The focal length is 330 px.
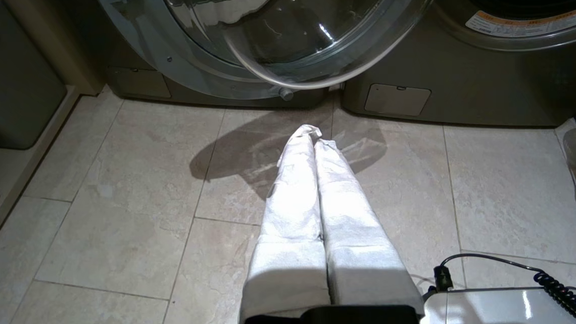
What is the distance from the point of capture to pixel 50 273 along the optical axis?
78.6 centimetres

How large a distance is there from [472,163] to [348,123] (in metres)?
0.375

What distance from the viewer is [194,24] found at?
17.62 inches

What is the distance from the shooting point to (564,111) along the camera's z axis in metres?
0.927

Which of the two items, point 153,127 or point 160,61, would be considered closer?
point 160,61

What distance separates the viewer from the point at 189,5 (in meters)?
0.424

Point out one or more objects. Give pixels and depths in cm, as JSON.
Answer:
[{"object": "tile floor", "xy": [110, 220], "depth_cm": 85.5}]

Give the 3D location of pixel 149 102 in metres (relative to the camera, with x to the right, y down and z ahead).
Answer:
(-0.458, -0.195, 1.068)

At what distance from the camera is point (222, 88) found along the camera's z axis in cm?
56.5

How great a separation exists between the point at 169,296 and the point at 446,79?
2.881 feet

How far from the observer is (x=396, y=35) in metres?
0.482

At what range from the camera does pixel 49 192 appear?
893mm

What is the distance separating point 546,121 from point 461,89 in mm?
321

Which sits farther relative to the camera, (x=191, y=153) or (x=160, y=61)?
(x=191, y=153)

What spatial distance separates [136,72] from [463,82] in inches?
35.62

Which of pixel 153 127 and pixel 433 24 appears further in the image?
pixel 153 127

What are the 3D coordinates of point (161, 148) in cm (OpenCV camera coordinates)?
(-38.0, -3.9, 97.4)

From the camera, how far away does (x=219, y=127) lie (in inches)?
40.10
